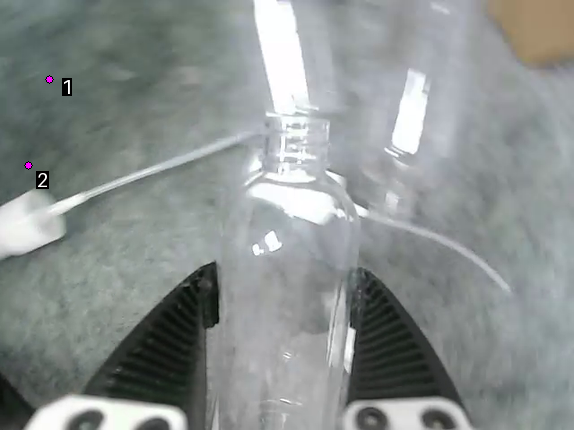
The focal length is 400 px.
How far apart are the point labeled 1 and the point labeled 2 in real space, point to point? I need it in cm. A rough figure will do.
4 cm
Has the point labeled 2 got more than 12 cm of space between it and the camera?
yes
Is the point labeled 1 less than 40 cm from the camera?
yes
